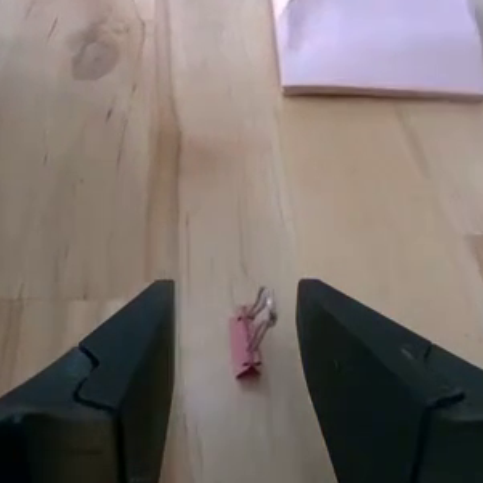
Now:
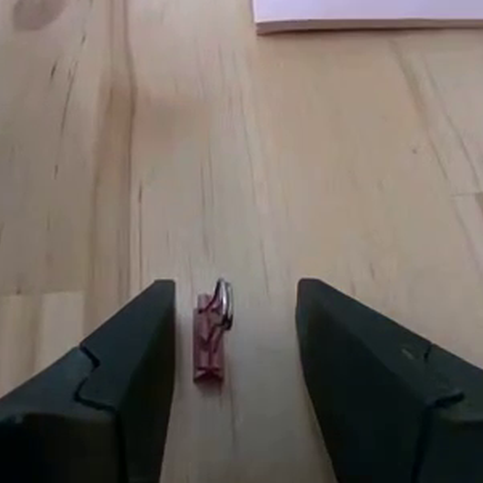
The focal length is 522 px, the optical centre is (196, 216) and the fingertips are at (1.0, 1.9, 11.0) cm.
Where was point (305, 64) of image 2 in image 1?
[324, 122]
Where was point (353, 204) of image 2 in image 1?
[367, 239]
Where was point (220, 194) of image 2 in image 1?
[255, 226]
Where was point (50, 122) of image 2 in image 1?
[107, 157]
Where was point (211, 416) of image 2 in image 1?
[249, 410]
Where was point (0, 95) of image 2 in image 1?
[63, 133]
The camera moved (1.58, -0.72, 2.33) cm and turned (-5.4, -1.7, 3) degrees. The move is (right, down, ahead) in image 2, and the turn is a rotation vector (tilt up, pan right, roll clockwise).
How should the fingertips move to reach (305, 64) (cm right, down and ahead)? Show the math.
Match in image 1: (324, 122)
Lens distortion: small
With the camera's turn undone = (324, 122) rotated by (5.4, 1.7, -3) degrees = (337, 62)
Disparity in x = 337 - 305 = 32 px
Pixels from centre = 337 - 196 = 141 px
Depth = (focal length * move right - pixels from centre * move ahead) / disparity = (522 * 1.58 - 141 * 2.33) / 32 = (824.76 - 328.53) / 32 = 496.23 / 32 = 15.5 cm
Right of the camera = (x - centre x) * depth / focal length = (305 - 196) * 15.5 / 522 = 3.2 cm
Down from the camera = (y - centre y) * depth / focal length = (64 - 216) * 15.5 / 522 = -4.5 cm
Offset = (right, down, depth) - fingertips = (3.2, -4.5, 15.5) - (1.0, 1.9, 11.0) = (2.2, -6.4, 4.5) cm
Between the fingers? no
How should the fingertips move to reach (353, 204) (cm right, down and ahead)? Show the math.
Match in image 1: (367, 239)
Lens distortion: small
With the camera's turn undone = (367, 239) rotated by (5.4, 1.7, -3) degrees = (384, 180)
Disparity in x = 384 - 353 = 31 px
Pixels from centre = 384 - 196 = 188 px
Depth = (focal length * move right - pixels from centre * move ahead) / disparity = (522 * 1.58 - 188 * 2.33) / 31 = (824.76 - 438.04) / 31 = 386.72 / 31 = 12.5 cm
Right of the camera = (x - centre x) * depth / focal length = (353 - 196) * 12.5 / 522 = 3.8 cm
Down from the camera = (y - centre y) * depth / focal length = (204 - 216) * 12.5 / 522 = -0.3 cm
Offset = (right, down, depth) - fingertips = (3.8, -0.3, 12.5) - (1.0, 1.9, 11.0) = (2.8, -2.2, 1.5) cm
Between the fingers? no
